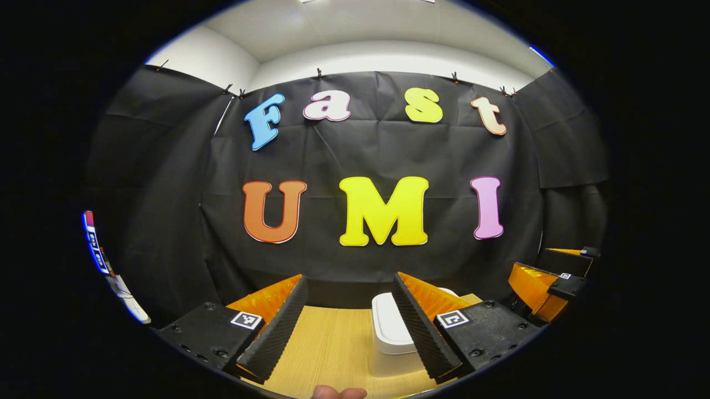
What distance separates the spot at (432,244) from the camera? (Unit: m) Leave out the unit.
0.645
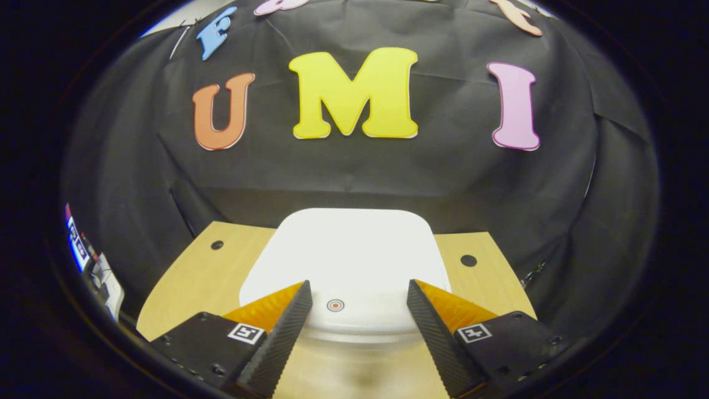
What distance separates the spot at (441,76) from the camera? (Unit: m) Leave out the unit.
0.386
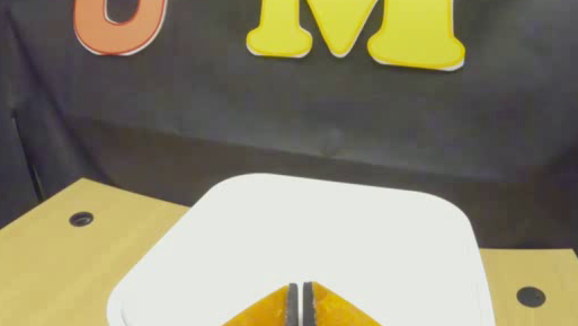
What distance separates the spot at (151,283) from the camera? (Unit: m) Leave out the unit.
0.189
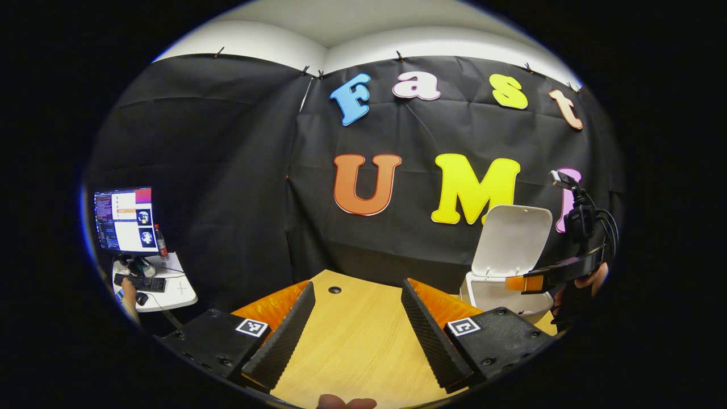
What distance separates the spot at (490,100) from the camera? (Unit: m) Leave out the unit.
0.547
